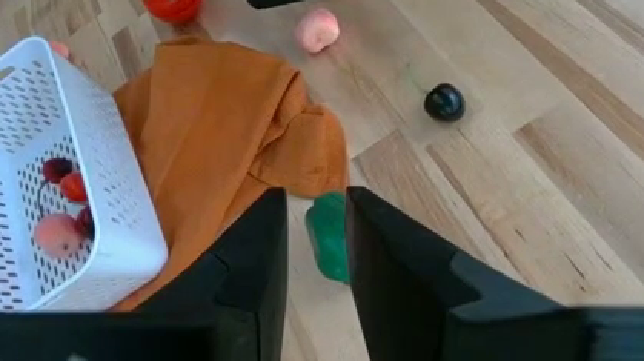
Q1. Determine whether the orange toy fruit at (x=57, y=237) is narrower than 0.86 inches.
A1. Nope

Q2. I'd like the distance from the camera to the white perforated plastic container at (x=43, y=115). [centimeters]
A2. It's 42.9 centimeters away.

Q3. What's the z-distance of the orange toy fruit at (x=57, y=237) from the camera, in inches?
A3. Looks like 14.6 inches.

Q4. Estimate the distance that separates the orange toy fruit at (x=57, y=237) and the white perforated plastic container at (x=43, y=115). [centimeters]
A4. approx 11.5 centimeters

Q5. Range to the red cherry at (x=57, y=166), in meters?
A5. That's 0.405 meters.

